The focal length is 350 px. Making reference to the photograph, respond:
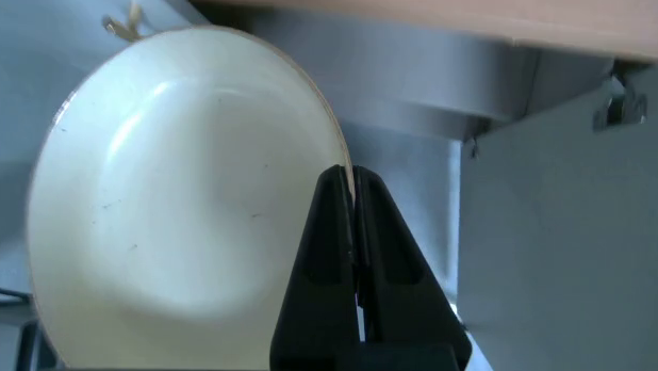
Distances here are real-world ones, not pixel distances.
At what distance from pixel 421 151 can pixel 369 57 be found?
44.4 centimetres

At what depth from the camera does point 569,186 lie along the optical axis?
394 millimetres

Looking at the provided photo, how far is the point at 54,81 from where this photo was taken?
621mm

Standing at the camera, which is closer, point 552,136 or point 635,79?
point 635,79

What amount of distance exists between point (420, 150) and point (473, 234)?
29.5cm

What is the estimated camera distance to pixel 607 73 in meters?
0.346

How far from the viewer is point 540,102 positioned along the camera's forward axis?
1.547ft

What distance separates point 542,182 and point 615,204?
0.436 feet

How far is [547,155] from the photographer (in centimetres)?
43.9

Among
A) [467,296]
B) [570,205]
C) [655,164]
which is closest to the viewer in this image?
[655,164]

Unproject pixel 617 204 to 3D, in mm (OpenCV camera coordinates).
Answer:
(264, 17, 320)

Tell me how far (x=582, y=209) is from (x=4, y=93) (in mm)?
839

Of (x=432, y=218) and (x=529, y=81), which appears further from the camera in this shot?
(x=432, y=218)

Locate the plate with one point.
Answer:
(186, 188)

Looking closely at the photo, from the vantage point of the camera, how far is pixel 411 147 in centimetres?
92.4

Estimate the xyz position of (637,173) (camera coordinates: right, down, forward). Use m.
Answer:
(0.260, -0.010, 0.295)

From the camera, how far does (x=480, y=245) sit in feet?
2.169

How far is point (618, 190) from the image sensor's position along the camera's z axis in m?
0.318
